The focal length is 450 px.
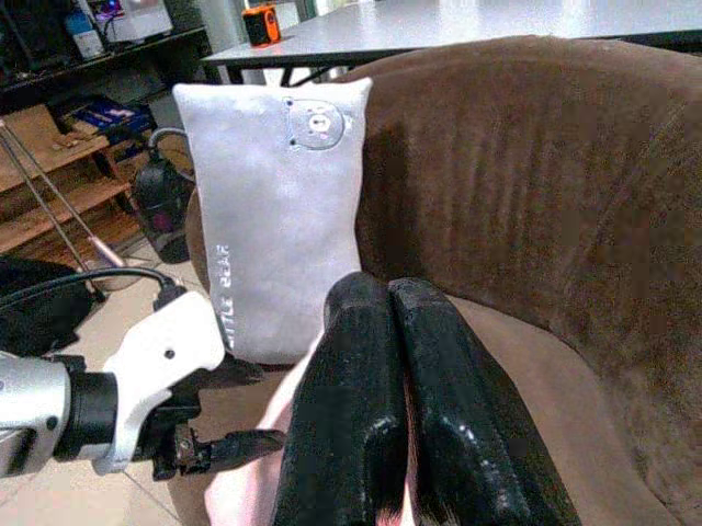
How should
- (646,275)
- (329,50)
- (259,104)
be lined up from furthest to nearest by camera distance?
(329,50) → (259,104) → (646,275)

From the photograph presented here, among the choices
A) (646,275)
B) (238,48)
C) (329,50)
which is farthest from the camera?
(238,48)

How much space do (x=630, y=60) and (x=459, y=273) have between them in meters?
0.36

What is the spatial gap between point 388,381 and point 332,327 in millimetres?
15

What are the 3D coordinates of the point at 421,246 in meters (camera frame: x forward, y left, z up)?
(0.719, -0.112, 0.025)

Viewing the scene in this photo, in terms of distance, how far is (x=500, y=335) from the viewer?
65.4cm

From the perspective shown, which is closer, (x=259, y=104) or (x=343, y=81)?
(x=259, y=104)

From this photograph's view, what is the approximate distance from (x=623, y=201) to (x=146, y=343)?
514mm

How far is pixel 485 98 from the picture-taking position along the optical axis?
2.055 feet

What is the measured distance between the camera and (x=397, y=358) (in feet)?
0.22

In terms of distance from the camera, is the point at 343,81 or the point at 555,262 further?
the point at 343,81

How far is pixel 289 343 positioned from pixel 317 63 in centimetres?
62.1

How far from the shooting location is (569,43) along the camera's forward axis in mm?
599

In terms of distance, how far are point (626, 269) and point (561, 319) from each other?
0.14 metres

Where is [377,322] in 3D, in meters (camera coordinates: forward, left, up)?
(0.073, -0.004, -0.010)

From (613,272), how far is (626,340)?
0.08m

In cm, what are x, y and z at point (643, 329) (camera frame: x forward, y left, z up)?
(46.9, -30.9, -7.2)

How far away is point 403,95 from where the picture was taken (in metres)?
0.69

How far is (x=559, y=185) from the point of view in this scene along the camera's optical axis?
1.869ft

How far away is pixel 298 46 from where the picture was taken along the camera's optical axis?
3.361ft

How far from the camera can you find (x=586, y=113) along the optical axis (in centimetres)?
54.6

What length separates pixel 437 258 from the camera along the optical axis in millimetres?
713

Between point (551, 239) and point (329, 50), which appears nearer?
point (551, 239)
